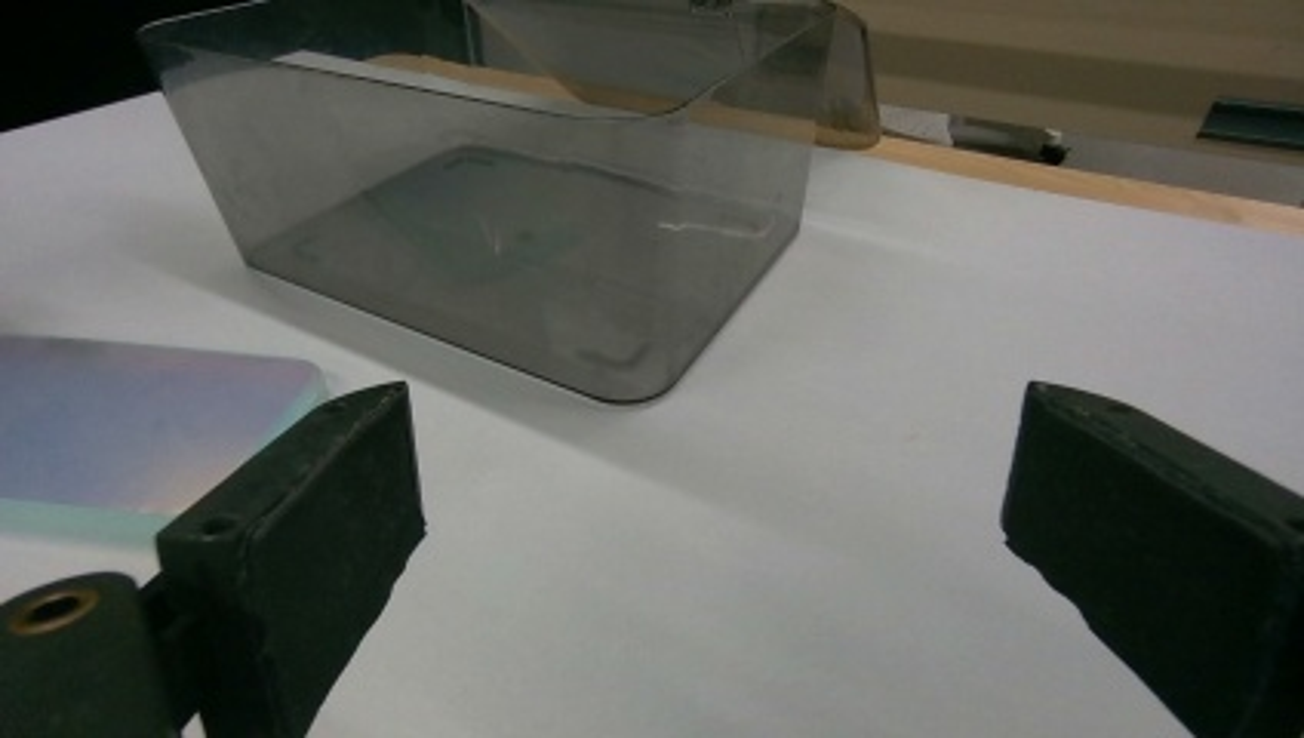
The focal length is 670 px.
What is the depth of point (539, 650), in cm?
16.1
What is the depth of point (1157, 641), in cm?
7.0
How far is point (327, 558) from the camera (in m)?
0.070
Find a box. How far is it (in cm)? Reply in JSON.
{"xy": [508, 167], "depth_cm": 18.7}
